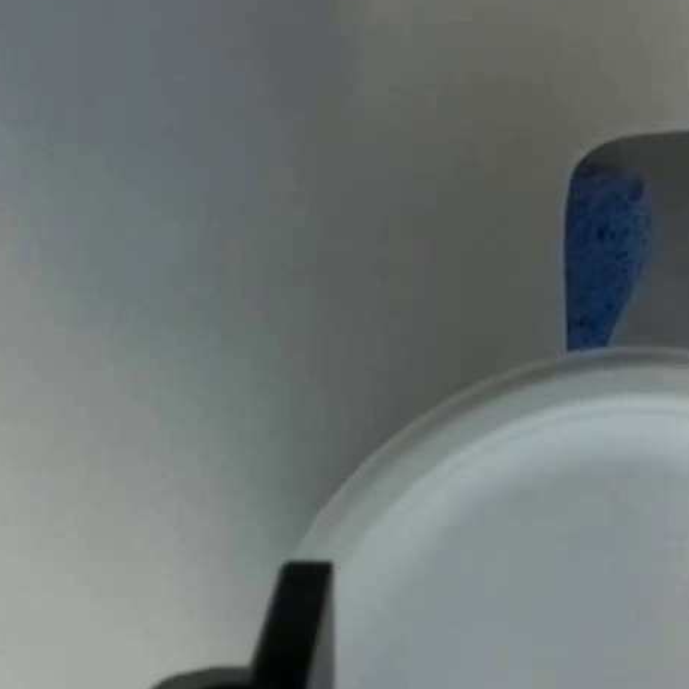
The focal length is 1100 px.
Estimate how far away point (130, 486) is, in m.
0.33
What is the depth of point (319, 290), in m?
0.32
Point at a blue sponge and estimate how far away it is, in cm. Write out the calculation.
Pixel: (610, 244)
Opposite edges: (564, 252), (646, 257)
Apparent size = √((646 − 564)² + (257 − 252)²) = 82 px
Actual size ≈ 2.6 cm
Depth = focal length × actual size / apparent size = 1100 × 2.6 / 82 = 34.9 cm
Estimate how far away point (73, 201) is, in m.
0.30
